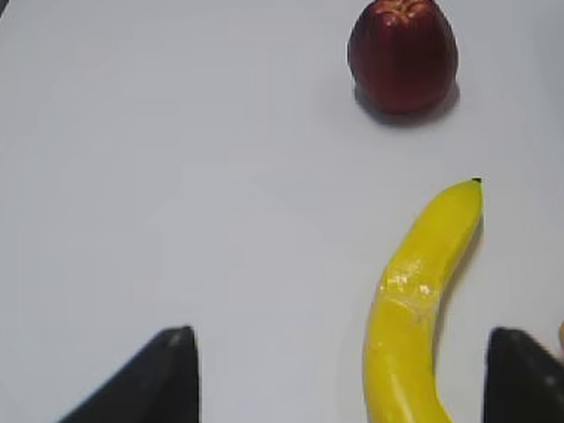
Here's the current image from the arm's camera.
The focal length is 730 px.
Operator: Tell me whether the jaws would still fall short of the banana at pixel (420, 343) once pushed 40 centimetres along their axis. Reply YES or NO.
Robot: NO
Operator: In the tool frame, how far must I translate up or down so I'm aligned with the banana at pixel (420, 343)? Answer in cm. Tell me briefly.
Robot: The gripper should go 12.4 centimetres down.
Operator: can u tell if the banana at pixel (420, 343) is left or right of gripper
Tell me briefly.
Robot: Right.
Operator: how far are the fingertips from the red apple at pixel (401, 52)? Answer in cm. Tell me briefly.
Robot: The gap is 35.5 centimetres.
